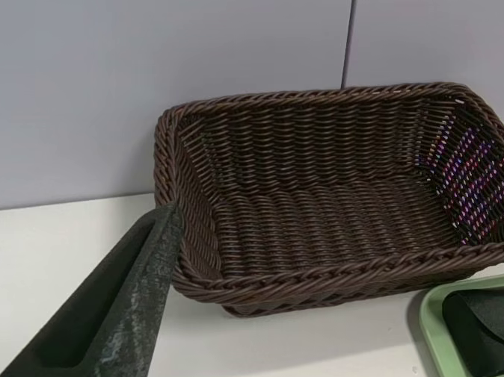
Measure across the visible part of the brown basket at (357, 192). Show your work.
Real size ≈ 18.7 cm
Opposite edges: (338, 90), (366, 297)
Size in the image = sqrt((366 - 338)^2 + (297 - 90)^2) = 209 px
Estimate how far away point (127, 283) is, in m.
0.09
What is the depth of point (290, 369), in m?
0.38
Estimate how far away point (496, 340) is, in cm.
37.8
